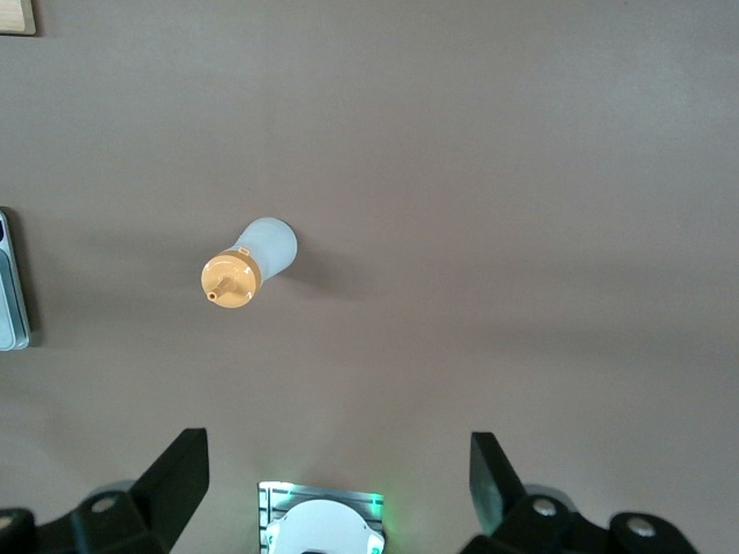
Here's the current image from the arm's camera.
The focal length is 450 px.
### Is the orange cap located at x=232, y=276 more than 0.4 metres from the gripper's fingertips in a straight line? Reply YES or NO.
NO

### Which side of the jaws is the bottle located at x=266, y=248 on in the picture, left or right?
left

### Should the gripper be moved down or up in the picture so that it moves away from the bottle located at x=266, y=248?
down

